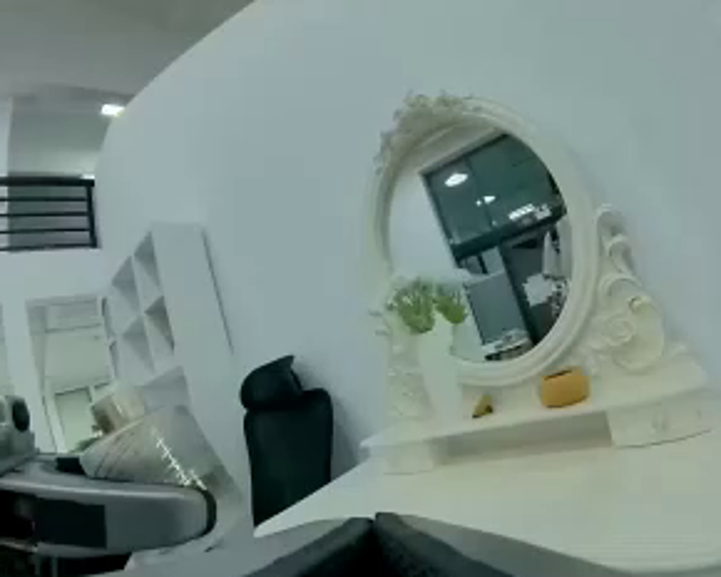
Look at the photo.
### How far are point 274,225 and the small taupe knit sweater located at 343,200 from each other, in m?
not in this picture

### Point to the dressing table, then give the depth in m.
632,508, 0.354 metres

